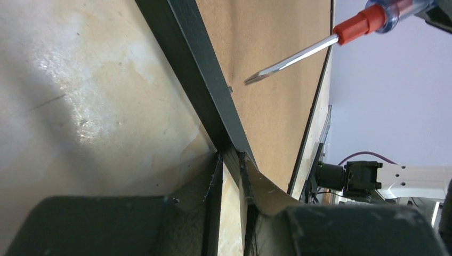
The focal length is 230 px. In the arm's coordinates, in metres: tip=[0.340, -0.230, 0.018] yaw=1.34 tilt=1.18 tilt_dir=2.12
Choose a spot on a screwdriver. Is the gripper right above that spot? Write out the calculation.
Screwdriver: at (377, 18)
Going straight down, the gripper lands at: (229, 157)
Offset right in the image ~ 0.026 m
Offset up in the image ~ 0.082 m
Image right, in the arm's axes = (cos(yaw), sin(yaw)) = (cos(1.34), sin(1.34)) = (0.229, 0.973)
Image up, in the arm's axes = (-sin(yaw), cos(yaw)) = (-0.973, 0.229)
Move = offset right * image right + offset up * image up = 0.026 * (0.229, 0.973) + 0.082 * (-0.973, 0.229) = (-0.074, 0.044) m
Goal = tip + move = (0.340, -0.230) + (-0.074, 0.044) = (0.266, -0.186) m
Length of the move = sqrt((-0.074)**2 + 0.044**2) = 0.086 m
Lined up (within 0.02 m)? 0.086 >= 0.02, so no
